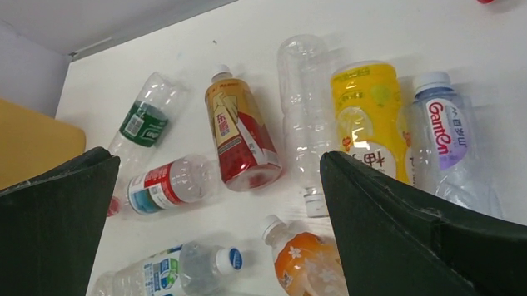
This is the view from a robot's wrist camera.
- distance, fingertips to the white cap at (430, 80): 27.8 cm
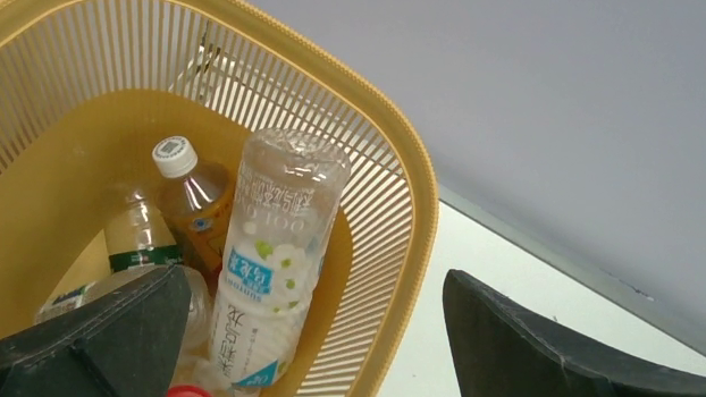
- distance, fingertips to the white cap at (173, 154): 26.0 cm
